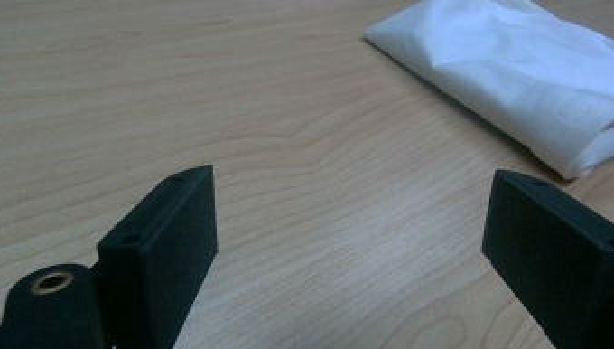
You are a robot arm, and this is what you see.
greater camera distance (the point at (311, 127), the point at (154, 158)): the point at (311, 127)
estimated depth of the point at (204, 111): 22 centimetres
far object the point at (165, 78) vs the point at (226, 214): the point at (165, 78)
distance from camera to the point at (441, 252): 16 centimetres
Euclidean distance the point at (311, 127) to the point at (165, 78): 10 centimetres
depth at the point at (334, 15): 35 centimetres
